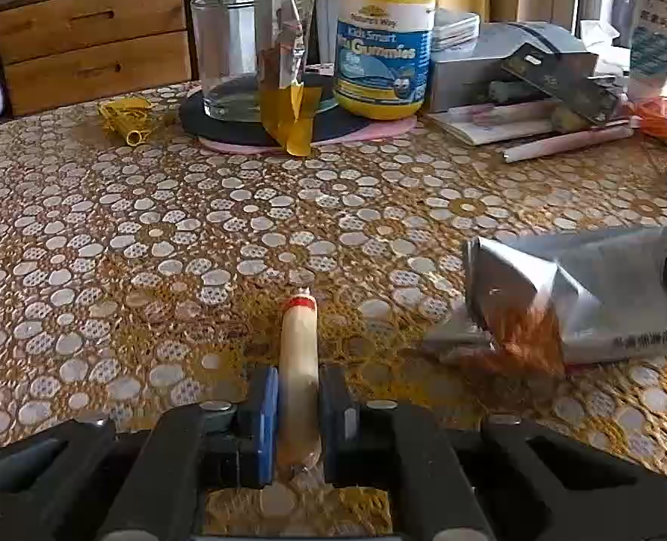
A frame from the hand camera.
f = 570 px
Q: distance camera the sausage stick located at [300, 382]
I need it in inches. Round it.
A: Approximately 5 inches.
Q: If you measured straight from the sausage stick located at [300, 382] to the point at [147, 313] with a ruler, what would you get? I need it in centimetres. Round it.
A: Looks like 10 centimetres.
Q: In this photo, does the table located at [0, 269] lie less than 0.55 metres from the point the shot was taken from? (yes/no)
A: Yes.
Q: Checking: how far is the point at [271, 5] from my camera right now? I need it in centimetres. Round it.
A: The depth is 28 centimetres.
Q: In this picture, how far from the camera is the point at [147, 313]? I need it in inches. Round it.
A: The depth is 8 inches.
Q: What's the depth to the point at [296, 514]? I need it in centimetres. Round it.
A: About 14 centimetres.
